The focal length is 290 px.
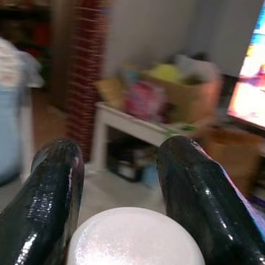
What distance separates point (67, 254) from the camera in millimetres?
60

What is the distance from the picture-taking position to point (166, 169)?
95 millimetres

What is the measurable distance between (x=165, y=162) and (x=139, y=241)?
3.7 cm

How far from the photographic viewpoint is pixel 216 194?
0.068 m

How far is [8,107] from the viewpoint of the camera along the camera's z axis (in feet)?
2.699

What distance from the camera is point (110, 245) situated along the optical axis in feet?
0.203

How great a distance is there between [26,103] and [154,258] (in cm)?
91.4

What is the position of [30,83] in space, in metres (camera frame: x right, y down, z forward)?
(-0.323, -0.156, 0.888)

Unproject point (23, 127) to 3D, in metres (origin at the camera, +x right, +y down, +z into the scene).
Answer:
(-0.342, -0.014, 0.880)

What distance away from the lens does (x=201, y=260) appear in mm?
63

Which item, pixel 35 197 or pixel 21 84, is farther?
pixel 21 84

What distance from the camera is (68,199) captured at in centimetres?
6.5

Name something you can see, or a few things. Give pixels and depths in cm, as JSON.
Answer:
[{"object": "round white lid", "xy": [135, 262], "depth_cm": 6.0}]

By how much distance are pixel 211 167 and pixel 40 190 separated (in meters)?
0.042

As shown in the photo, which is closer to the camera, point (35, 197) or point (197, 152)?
point (35, 197)

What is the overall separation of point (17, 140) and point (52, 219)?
32.64 inches

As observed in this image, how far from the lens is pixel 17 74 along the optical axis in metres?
0.847
